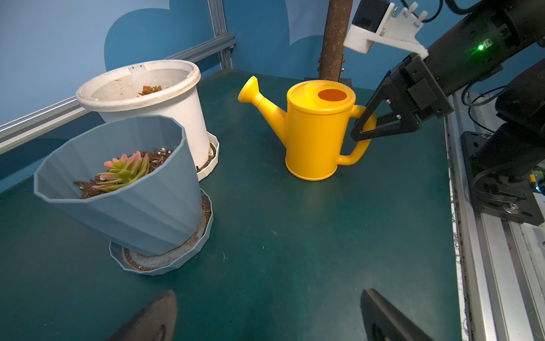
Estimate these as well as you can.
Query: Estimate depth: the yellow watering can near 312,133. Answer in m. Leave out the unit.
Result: 0.270
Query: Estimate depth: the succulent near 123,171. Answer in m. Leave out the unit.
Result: 0.194
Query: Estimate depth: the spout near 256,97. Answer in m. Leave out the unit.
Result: 0.301
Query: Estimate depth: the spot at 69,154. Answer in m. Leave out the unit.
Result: 0.205
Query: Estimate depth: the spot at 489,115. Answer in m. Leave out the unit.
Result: 0.423
